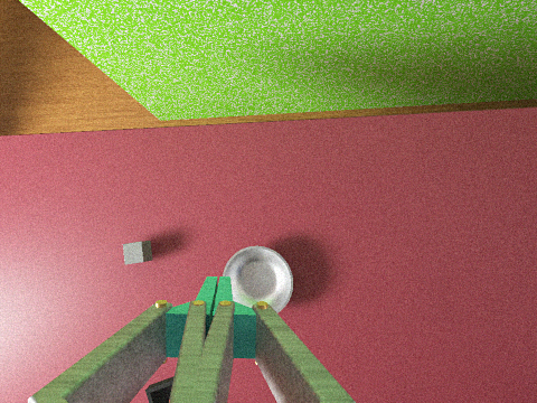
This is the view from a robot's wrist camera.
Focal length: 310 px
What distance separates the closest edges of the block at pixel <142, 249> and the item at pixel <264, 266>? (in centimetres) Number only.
11.4
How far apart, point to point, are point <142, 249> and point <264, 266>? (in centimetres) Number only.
17.4
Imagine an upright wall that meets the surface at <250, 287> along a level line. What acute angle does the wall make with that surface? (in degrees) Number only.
88
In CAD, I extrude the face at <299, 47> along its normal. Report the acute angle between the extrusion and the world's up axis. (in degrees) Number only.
90
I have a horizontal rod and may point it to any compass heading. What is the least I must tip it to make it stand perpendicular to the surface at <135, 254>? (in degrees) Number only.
90
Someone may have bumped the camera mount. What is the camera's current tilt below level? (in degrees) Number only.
83
